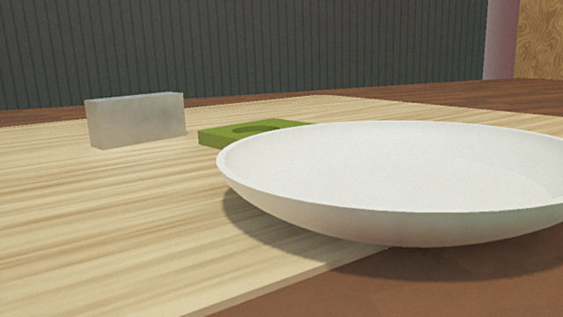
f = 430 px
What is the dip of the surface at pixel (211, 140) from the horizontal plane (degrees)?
90°
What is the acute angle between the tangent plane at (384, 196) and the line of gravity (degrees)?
90°
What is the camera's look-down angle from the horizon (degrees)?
14°
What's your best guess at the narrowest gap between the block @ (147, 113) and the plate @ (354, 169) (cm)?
12.8 cm
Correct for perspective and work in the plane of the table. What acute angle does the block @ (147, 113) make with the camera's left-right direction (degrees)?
44°
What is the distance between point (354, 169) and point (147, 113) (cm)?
17.6 cm
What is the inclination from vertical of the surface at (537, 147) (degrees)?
35°
